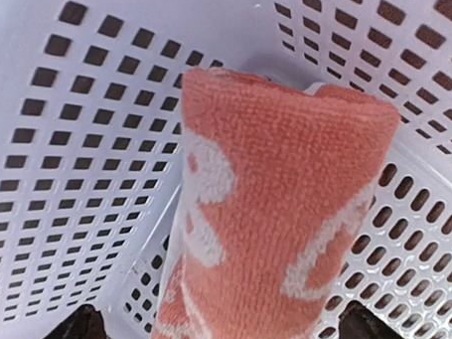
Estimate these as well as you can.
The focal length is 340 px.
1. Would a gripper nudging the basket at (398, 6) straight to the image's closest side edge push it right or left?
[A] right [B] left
A
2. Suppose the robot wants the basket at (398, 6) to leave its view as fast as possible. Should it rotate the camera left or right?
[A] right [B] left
B
